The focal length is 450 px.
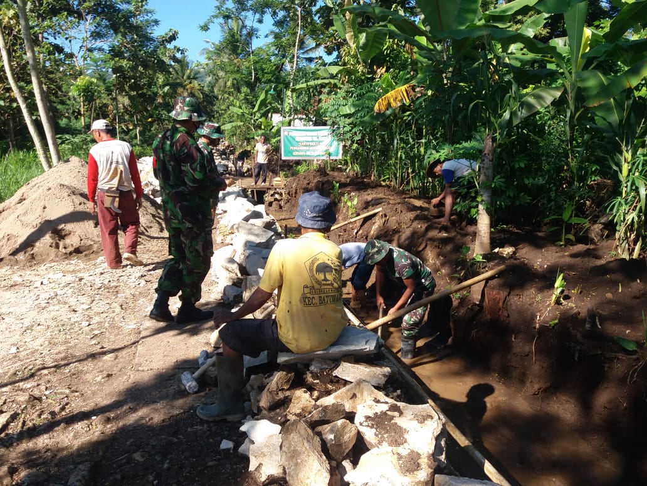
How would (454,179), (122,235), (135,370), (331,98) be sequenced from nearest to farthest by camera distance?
(135,370) < (454,179) < (122,235) < (331,98)

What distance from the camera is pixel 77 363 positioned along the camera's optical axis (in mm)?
3488

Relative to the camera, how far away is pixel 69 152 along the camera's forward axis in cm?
1597

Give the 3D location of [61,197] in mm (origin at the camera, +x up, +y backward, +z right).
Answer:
(706, -6945, -4073)

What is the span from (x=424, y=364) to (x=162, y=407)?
257 centimetres

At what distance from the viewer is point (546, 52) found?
4.58 metres

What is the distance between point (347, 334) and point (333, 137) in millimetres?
8670

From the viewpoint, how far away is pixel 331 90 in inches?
502

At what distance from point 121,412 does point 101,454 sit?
0.43 m

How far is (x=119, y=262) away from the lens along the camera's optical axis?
5.64 meters

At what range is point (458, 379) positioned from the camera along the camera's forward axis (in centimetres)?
420

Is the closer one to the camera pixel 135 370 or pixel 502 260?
pixel 135 370

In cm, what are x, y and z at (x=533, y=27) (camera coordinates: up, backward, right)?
(283, -589, 276)

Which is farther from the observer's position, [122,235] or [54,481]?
[122,235]

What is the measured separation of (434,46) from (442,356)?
430 centimetres

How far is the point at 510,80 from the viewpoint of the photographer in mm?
4617

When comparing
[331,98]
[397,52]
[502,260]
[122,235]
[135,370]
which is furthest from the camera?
[331,98]

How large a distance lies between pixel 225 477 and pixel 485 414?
235 cm

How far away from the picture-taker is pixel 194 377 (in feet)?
10.3

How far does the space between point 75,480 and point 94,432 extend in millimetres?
502

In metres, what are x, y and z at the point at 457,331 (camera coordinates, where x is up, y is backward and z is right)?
(-0.92, -4.66, 1.40)

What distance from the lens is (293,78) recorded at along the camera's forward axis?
668 inches
